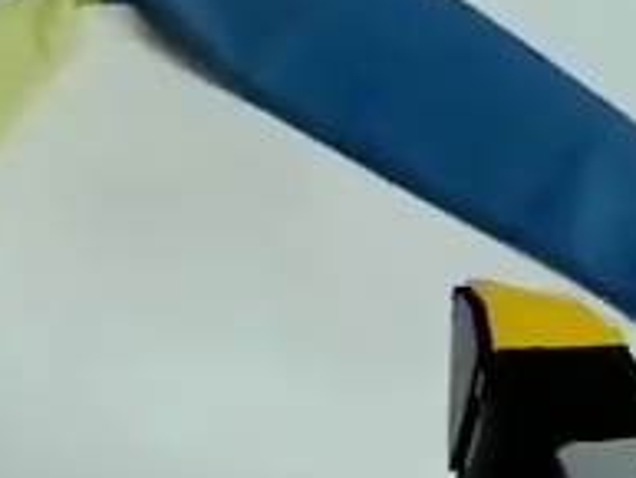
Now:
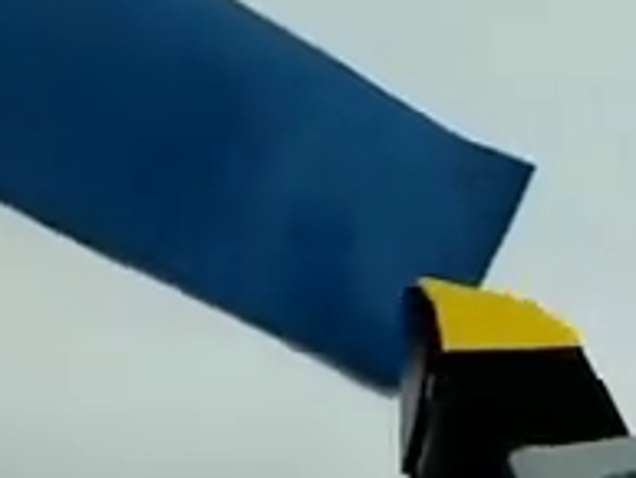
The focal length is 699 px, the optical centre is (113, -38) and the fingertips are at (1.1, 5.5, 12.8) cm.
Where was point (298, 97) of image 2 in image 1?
[596, 134]
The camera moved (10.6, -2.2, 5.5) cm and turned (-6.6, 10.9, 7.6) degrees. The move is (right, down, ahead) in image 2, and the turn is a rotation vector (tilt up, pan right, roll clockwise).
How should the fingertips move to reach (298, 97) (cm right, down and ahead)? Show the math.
Same point in image 1: (596, 134)
Lens distortion: too large to triangulate
Depth ≈ 21.2 cm
Right of the camera ≈ 5.8 cm
Down from the camera ≈ 4.3 cm
From the fingertips = (right, down, depth) − fingertips = (5.8, 4.3, 21.2) − (1.1, 5.5, 12.8) = (4.7, -1.2, 8.4) cm
If I closed now, would that point be between the fingertips? no
